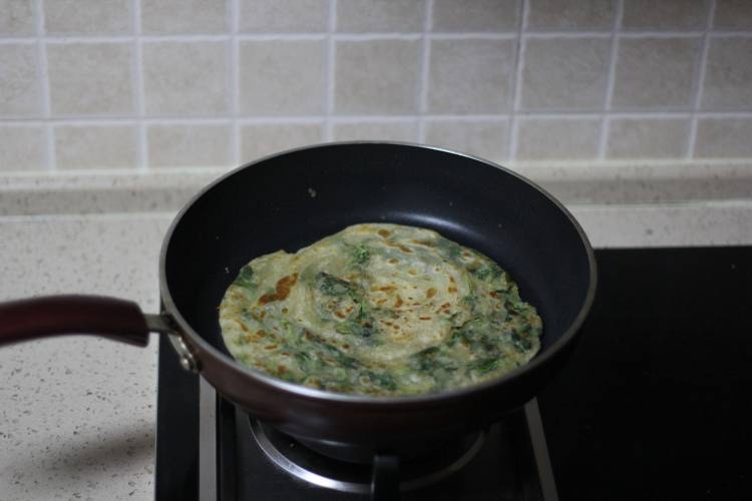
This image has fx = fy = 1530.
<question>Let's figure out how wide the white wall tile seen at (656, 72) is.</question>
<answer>8.3 centimeters</answer>
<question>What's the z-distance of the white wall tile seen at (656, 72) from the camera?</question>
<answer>136.6 centimeters</answer>
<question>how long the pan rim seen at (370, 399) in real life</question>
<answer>27.1 centimeters</answer>
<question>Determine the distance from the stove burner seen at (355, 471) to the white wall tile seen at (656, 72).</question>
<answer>51.4 centimeters</answer>
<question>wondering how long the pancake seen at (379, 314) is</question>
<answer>24.0 centimeters</answer>
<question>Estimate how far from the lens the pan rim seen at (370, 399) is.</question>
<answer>93.3 centimeters</answer>
